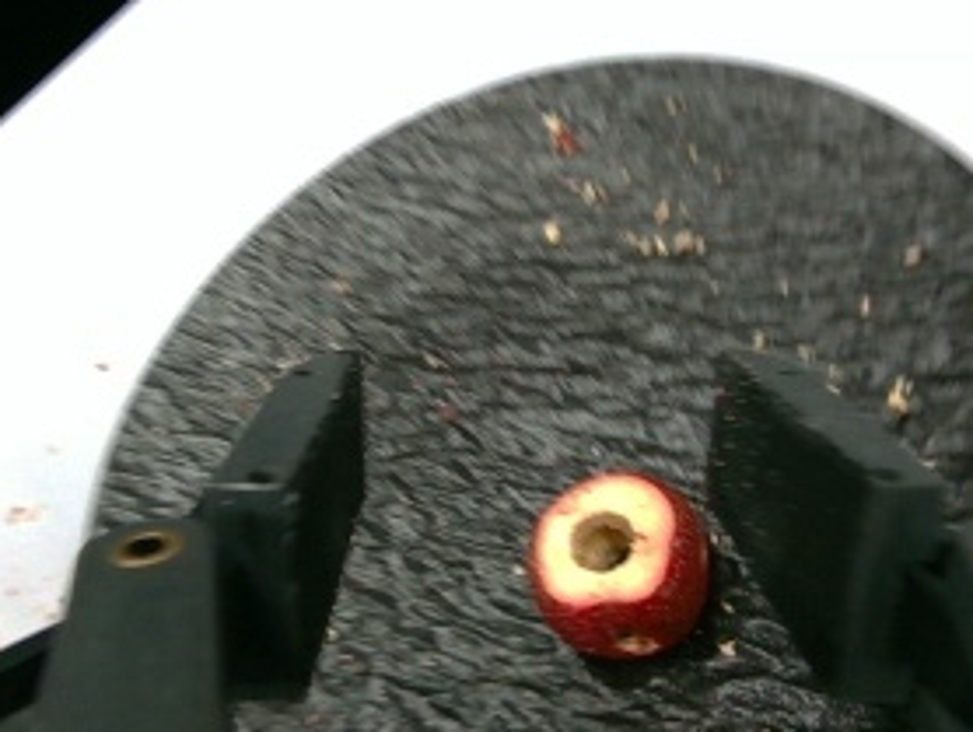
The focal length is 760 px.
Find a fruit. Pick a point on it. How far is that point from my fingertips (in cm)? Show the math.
Where the fingertips would meet: pixel (535, 383), depth: about 11.2 cm
Fruit: pixel (617, 555), depth: about 12.7 cm
Forward = object depth - fingertip depth = 12.7 - 11.2 = 1.5 cm
Right of the fingertips: about 1.5 cm
Down from the fingertips: about 3.0 cm
Distance = sqrt(forward^2 + right^2 + down^2) = sqrt(1.5^2 + 1.5^2 + 3.0^2) = 3.7 cm
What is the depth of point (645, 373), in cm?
16.2
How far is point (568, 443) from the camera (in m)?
0.16
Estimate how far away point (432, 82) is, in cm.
27.6
